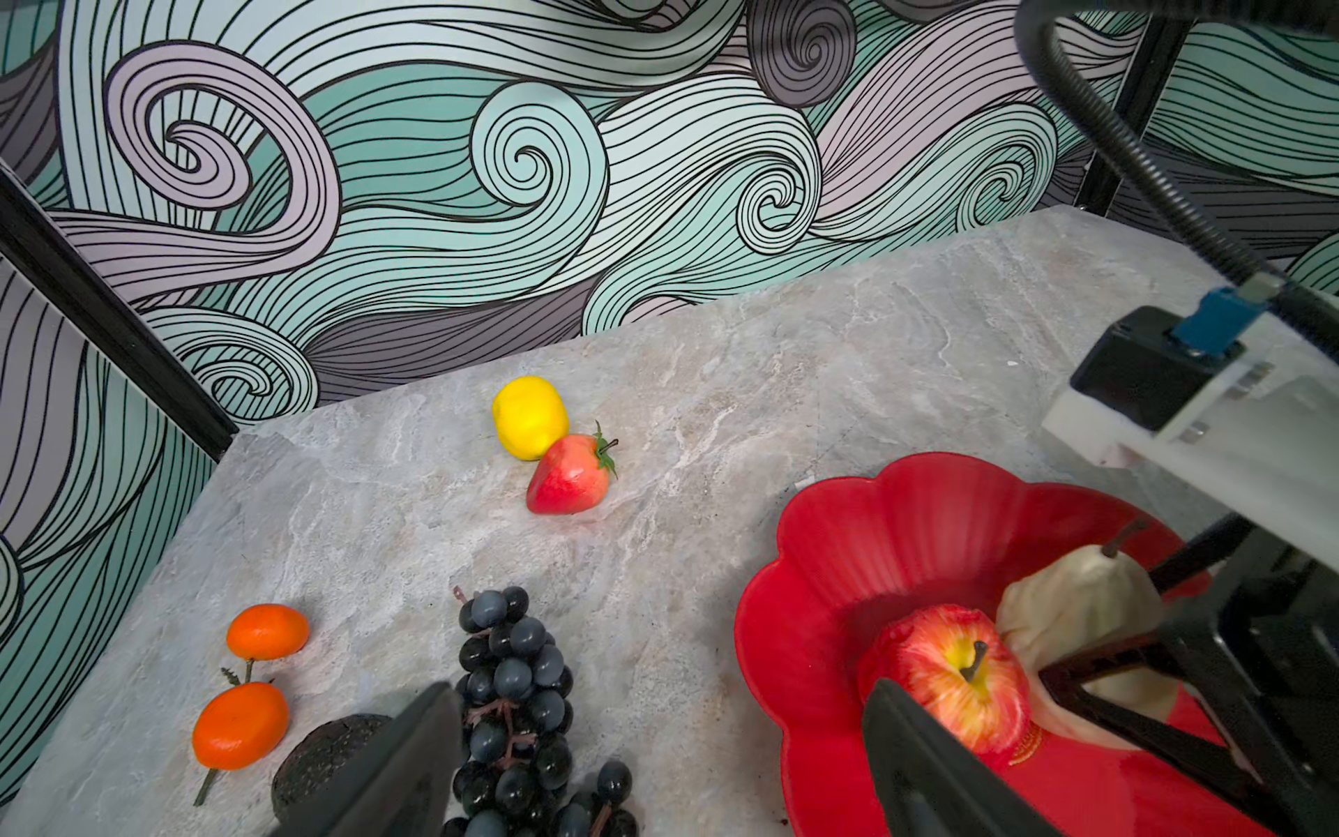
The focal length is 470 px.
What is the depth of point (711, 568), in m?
0.334
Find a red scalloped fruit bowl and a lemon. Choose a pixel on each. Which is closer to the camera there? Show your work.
Red scalloped fruit bowl: at (932, 533), depth ≈ 30.5 cm
Lemon: at (527, 411), depth ≈ 40.6 cm
Compare the depths: 30.5 < 40.6
Closer: red scalloped fruit bowl
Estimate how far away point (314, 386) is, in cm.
56.7
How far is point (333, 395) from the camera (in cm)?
58.2
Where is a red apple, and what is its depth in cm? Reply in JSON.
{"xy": [941, 652], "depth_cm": 21.7}
